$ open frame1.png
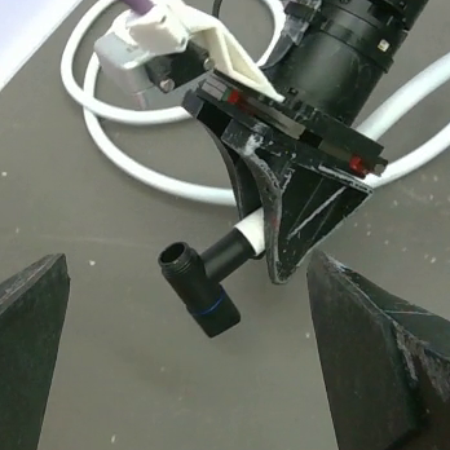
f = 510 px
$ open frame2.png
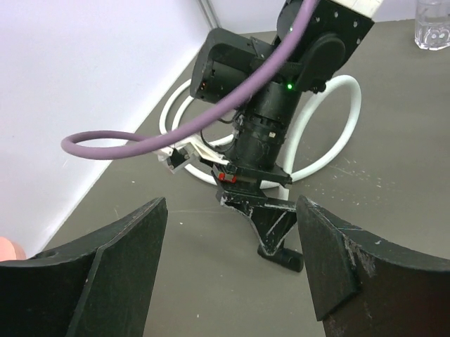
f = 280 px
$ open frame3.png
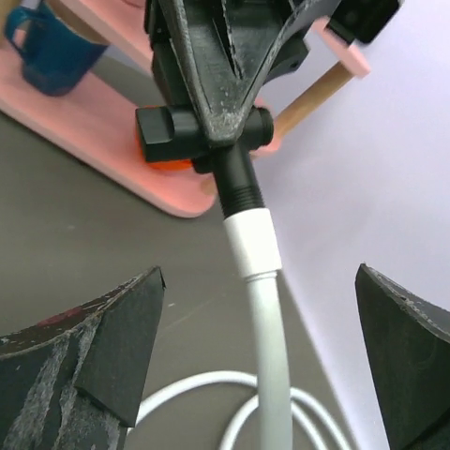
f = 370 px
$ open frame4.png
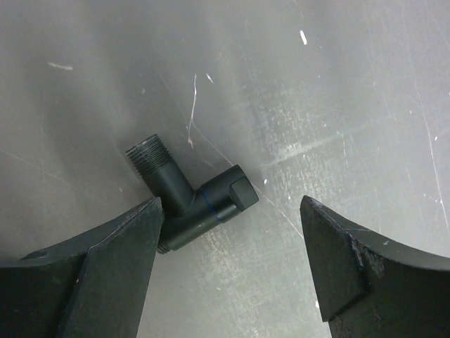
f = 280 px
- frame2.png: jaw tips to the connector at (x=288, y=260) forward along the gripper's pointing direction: 65 mm.
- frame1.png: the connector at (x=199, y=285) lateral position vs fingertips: 8 mm right.
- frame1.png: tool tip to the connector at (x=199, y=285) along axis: 66 mm.
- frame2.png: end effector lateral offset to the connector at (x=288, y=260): 80 mm right.
